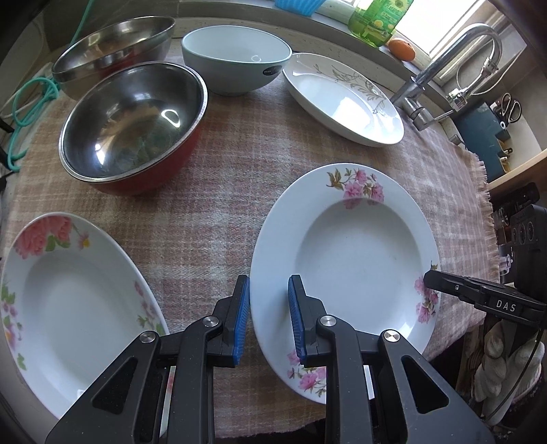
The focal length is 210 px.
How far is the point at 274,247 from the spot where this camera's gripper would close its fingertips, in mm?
22

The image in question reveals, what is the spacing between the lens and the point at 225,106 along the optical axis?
184 mm

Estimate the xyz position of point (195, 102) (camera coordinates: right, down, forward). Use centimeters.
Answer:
(-5.1, -8.5, 11.9)

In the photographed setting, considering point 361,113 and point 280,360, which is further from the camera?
point 361,113

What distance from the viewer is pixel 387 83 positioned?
1.221 ft

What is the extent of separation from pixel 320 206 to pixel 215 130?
4.50 inches

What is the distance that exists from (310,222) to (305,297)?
62 mm

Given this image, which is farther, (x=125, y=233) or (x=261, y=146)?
(x=261, y=146)

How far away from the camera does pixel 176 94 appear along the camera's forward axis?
0.420ft

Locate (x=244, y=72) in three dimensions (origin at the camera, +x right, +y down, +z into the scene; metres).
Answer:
(-0.021, -0.128, 0.140)

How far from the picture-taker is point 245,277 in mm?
117

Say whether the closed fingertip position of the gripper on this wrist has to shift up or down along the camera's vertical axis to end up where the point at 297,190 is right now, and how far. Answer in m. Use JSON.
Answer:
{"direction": "up", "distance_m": 0.061}

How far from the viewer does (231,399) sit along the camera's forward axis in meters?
0.118

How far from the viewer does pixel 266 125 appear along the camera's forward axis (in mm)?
189

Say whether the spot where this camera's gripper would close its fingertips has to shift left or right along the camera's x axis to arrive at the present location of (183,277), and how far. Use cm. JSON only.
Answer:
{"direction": "left", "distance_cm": 6.0}

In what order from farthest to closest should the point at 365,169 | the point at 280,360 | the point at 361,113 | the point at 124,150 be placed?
the point at 361,113
the point at 365,169
the point at 124,150
the point at 280,360

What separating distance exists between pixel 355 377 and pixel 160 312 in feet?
0.321

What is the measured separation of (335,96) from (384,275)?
9.36 inches

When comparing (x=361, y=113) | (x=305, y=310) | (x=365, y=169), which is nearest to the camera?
(x=305, y=310)

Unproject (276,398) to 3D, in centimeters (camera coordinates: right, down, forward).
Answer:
(0.5, 13.7, 12.6)

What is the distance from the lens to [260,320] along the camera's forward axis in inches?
4.52

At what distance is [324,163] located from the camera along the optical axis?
0.194 meters

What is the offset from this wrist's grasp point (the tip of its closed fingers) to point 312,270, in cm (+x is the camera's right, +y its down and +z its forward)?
(3.1, -0.3, 1.8)

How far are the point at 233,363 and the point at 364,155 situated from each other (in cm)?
23.5

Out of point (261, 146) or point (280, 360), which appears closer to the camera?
point (280, 360)

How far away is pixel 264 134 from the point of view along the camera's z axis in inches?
7.28
